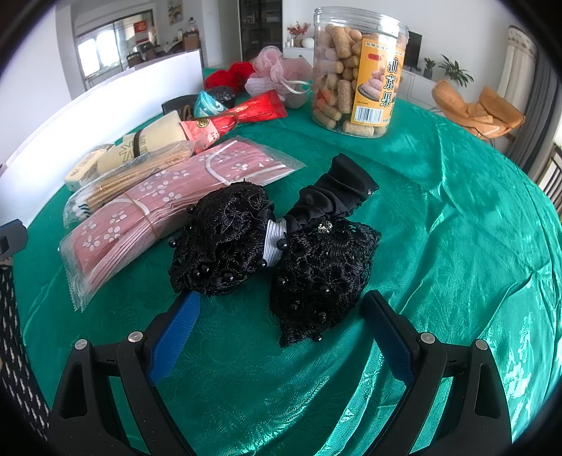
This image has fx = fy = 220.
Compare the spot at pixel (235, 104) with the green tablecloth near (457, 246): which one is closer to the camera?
It's the green tablecloth near (457, 246).
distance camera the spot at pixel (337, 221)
The camera is 10.6 centimetres from the spot at pixel (337, 221).
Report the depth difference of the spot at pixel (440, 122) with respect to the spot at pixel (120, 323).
It's 19.5 centimetres deeper.
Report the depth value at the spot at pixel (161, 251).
I'd say 13.1 centimetres.
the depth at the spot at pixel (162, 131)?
It's about 18.8 centimetres away.
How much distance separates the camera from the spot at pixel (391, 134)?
Close to 23.2 centimetres.
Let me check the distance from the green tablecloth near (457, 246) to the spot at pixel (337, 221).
About 11.7 centimetres.
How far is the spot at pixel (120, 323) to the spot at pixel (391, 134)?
It's about 33.1 centimetres.
